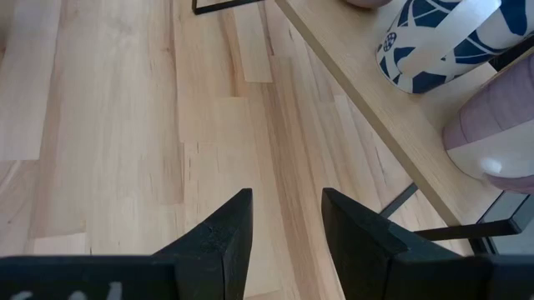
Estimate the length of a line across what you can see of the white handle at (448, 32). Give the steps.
Actual size ≈ 1.7 cm
Edges: (440, 24), (458, 43)
Size in the image = √((458 − 440)² + (43 − 24)²) = 26 px
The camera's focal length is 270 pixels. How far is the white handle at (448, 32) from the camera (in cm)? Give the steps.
Depth = focal length × actual size ÷ size in the image = 270 × 1.7 ÷ 26 = 17.7 cm
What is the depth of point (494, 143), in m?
0.19
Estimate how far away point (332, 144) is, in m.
0.39
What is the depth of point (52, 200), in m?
0.26
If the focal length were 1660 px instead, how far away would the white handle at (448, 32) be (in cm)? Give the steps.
Depth = focal length × actual size ÷ size in the image = 1660 × 1.7 ÷ 26 = 108.5 cm
